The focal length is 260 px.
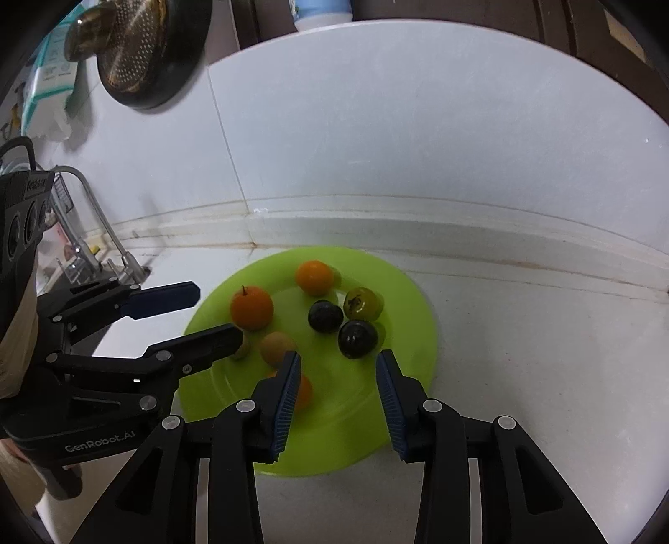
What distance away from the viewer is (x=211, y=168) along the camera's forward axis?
27.3 centimetres

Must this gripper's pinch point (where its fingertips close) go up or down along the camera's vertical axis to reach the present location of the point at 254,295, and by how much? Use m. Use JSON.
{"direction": "up", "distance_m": 0.030}

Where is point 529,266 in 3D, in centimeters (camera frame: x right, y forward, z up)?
(22.0, 23.6, 2.4)

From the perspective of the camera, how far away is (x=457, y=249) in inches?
10.05

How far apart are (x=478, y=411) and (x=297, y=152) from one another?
0.283m

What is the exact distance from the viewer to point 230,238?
0.333m

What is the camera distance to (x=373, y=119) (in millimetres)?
197

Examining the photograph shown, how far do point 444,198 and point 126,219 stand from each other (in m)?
0.574

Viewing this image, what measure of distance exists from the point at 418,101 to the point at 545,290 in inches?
8.94

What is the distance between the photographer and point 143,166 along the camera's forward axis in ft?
0.937

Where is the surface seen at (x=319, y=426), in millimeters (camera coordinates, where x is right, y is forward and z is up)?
(-12, 152, -91)

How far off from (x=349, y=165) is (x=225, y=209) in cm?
18.2

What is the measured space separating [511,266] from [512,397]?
0.512 feet

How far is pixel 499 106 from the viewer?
0.492ft

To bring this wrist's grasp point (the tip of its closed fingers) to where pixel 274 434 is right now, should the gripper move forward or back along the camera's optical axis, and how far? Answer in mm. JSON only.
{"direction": "back", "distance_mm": 63}

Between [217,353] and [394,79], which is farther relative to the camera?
[394,79]

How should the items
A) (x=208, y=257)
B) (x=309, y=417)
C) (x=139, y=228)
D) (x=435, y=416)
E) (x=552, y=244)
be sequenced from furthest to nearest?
(x=139, y=228)
(x=208, y=257)
(x=552, y=244)
(x=309, y=417)
(x=435, y=416)

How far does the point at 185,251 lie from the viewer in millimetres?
362

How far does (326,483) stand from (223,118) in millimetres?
347

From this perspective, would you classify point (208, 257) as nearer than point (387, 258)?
No

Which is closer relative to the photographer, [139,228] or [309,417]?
[309,417]

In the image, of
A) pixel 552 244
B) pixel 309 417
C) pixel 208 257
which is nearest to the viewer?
pixel 309 417

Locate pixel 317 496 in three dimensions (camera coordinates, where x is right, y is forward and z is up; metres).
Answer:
(-0.013, 0.124, -0.133)

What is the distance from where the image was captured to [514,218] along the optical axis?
21.8 cm

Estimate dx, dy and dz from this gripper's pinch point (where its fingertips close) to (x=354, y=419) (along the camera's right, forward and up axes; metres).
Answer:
(0.009, 0.020, -0.048)

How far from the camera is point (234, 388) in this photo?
18.2 centimetres

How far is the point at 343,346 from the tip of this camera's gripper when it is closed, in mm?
52
